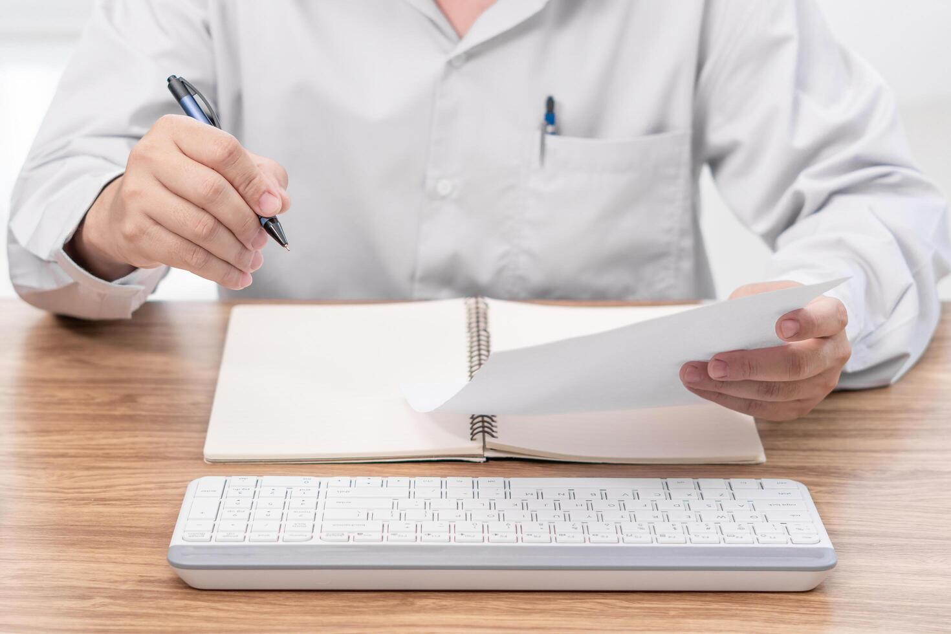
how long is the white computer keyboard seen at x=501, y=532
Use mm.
Roughly 369 mm at its longest.
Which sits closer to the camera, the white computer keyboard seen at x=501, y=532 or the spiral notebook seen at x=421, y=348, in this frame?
The white computer keyboard is the nearer one.
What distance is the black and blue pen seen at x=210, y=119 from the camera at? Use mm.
The black and blue pen seen at x=210, y=119 sits about 905 mm away.
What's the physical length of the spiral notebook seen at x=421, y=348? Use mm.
It comes to about 352 mm.
